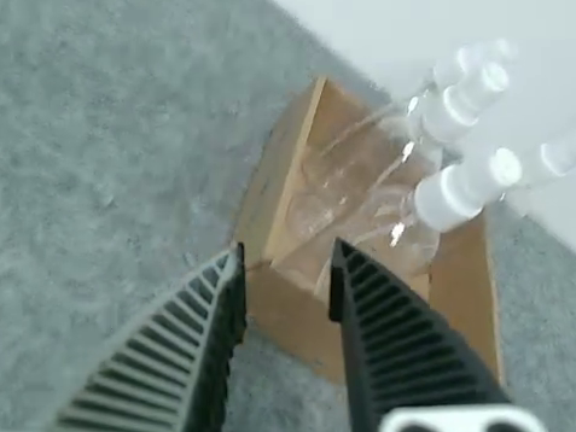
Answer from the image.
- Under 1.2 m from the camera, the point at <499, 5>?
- yes
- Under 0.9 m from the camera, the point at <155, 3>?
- yes
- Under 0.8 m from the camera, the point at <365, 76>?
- yes
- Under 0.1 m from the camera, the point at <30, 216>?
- no
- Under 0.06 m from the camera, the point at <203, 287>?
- no
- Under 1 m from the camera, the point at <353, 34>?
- yes
